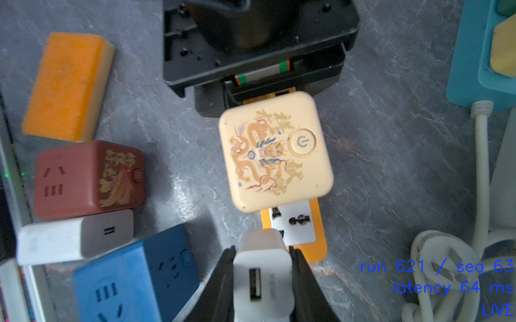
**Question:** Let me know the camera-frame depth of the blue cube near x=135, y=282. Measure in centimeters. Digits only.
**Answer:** 13.5

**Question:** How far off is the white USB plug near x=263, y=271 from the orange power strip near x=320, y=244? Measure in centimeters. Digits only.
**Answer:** 8.8

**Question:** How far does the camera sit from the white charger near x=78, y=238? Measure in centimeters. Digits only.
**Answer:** 14.7

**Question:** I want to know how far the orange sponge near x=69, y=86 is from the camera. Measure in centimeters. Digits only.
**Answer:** 20.2

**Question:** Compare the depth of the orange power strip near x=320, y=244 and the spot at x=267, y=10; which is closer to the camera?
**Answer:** spot at x=267, y=10

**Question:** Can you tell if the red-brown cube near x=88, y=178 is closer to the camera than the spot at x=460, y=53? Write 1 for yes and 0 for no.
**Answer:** 1

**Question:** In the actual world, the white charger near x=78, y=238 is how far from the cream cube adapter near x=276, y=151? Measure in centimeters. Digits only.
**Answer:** 17.0

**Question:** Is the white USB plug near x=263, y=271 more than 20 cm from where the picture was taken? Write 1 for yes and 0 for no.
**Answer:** 0

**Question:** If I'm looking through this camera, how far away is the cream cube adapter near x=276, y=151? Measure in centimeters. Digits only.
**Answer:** 9.6

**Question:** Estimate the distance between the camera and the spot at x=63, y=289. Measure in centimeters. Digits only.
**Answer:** 20.0

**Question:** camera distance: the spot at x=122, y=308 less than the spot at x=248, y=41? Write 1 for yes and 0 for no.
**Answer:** 0

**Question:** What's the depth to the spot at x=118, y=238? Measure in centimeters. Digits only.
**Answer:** 18.0

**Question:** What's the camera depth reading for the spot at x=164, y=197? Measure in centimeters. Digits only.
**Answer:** 19.7

